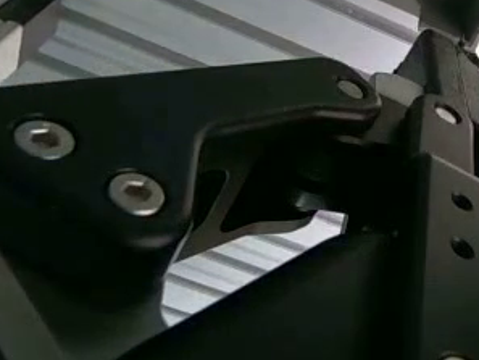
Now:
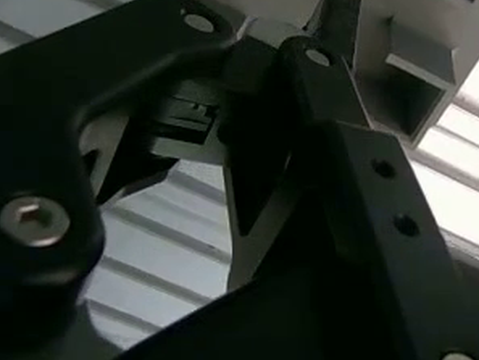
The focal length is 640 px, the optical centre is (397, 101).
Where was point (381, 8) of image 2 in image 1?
out of view
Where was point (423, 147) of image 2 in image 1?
out of view
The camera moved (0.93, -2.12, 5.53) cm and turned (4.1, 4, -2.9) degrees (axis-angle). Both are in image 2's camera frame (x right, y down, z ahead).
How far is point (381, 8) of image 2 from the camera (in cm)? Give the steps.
In image 1: out of view, so can't triangulate
Estimated depth ≈ 29.9 cm
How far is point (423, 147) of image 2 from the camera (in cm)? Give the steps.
In image 1: out of view, so can't triangulate
Estimated depth ≈ 34.2 cm
